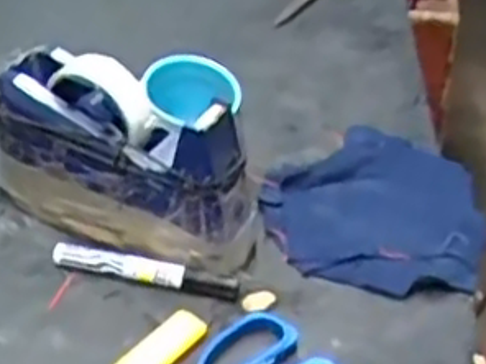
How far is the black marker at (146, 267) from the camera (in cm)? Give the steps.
Edges: (52, 252), (240, 288)
True span across the line of sight ≈ 13.3 cm
Span in pixels = √((240 − 52)² + (288 − 252)²) = 191 px
Focal length ≈ 930 px
Depth = focal length × true span ÷ span in pixels = 930 × 13.3 ÷ 191 = 64.8 cm
